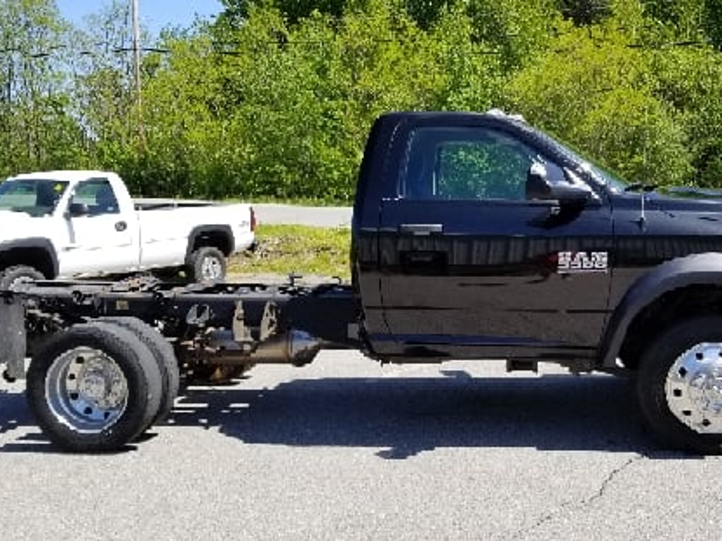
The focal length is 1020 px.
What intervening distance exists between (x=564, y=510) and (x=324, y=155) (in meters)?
34.5

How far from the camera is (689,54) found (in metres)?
38.2

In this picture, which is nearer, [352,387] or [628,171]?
[352,387]

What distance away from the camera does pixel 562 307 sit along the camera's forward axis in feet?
19.6

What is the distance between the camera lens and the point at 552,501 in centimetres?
502

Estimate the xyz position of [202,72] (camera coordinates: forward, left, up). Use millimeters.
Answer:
(47366, 7219, 9080)

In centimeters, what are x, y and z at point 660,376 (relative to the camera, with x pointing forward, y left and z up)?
(581, -173, -62)

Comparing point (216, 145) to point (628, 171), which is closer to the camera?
point (628, 171)

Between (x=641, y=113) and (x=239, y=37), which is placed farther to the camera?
(x=239, y=37)

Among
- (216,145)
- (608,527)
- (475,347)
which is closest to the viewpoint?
(608,527)

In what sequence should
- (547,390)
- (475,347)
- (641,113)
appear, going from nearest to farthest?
(475,347) → (547,390) → (641,113)

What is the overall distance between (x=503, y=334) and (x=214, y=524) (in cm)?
212

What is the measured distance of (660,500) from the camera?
5.00 metres

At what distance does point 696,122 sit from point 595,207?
29.8 metres

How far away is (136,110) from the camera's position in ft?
151

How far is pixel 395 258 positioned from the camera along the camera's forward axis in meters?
6.11

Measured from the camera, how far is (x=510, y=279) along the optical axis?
19.6ft

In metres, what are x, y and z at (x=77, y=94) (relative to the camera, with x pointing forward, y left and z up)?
(49.96, 13.53, 8.41)

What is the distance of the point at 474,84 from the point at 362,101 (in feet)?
17.2

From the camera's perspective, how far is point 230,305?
21.9 feet

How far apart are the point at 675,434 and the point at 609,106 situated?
87.7 ft

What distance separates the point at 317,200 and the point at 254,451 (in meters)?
31.1

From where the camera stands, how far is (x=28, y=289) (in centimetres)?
694
